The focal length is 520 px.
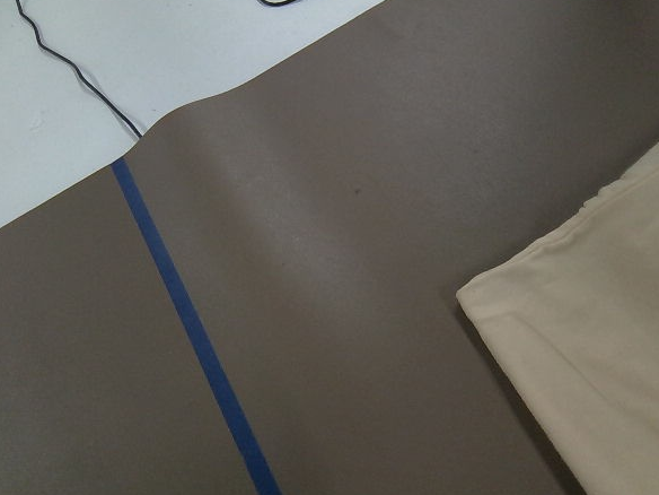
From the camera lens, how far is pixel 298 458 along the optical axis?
0.845 feet

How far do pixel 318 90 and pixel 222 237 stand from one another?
11.8cm

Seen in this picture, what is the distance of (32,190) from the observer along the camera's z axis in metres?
0.492

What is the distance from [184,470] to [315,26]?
0.415 metres

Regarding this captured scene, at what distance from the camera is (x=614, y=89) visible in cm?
31.0

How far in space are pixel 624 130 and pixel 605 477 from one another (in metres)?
0.186

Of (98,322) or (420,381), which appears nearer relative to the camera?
(420,381)

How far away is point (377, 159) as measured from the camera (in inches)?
12.56

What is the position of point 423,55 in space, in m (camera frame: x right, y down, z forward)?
(0.061, -0.124, 0.345)

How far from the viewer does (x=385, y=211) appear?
304 millimetres

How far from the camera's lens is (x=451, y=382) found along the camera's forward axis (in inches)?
10.23

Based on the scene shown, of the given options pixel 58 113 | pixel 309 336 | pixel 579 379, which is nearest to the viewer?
pixel 579 379

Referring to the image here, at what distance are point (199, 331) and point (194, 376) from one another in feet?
0.083

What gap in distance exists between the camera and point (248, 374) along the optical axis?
0.279 m

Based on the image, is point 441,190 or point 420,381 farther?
point 441,190

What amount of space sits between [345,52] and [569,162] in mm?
161

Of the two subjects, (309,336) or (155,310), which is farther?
(155,310)

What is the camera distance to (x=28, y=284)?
32.7 cm

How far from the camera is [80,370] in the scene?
0.297 metres

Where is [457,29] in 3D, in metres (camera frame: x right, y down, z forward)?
(0.084, -0.142, 0.348)

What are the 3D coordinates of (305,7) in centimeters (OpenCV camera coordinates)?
(-2.4, -23.8, 52.6)

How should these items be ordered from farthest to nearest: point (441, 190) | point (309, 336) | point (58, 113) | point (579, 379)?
point (58, 113) → point (441, 190) → point (309, 336) → point (579, 379)

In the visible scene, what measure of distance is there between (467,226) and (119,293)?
0.208m
